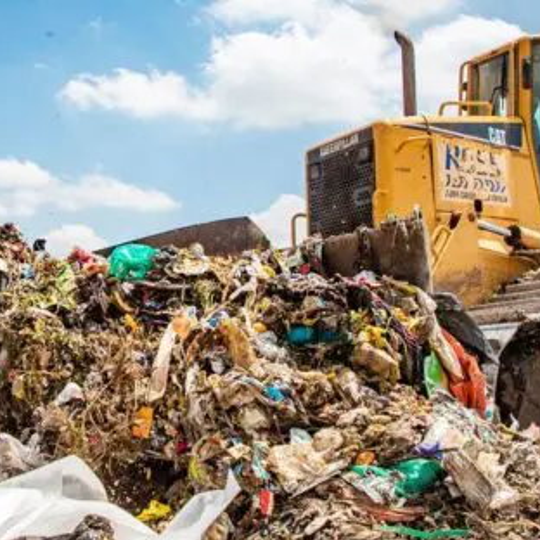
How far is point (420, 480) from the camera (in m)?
2.98
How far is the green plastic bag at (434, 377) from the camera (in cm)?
406.6
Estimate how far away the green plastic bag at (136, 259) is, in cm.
481.6
